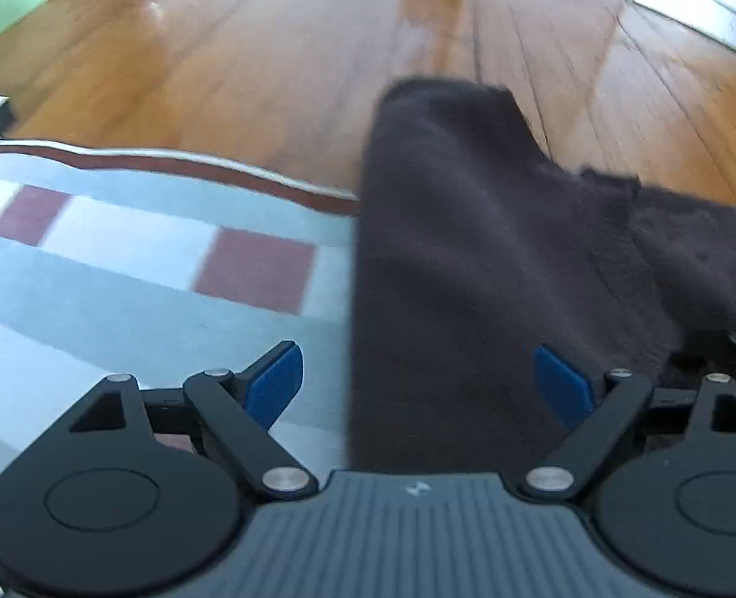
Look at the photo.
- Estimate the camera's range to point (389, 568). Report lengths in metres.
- 0.049 metres, roughly.
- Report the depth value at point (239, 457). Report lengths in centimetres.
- Its depth is about 7.2 centimetres.
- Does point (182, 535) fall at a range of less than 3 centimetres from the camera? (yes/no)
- No
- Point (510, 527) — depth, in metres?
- 0.054 metres.
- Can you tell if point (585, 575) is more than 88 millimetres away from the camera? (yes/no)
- No
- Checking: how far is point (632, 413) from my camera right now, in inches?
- 3.1 inches from the camera.
